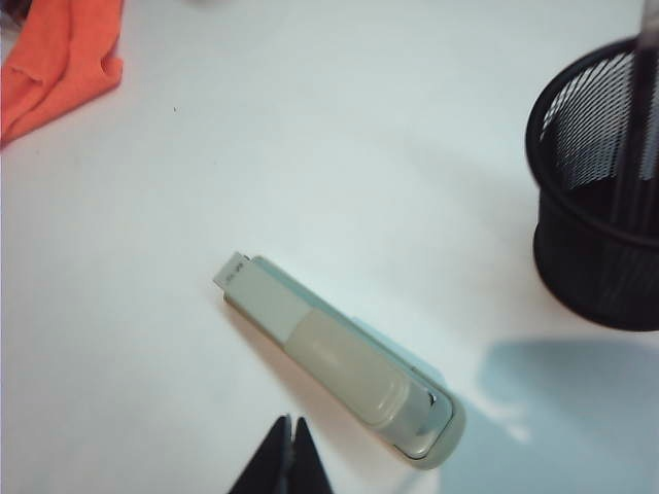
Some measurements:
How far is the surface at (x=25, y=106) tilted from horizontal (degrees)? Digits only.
25

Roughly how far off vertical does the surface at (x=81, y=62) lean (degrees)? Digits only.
86

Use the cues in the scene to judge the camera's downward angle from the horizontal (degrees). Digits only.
55

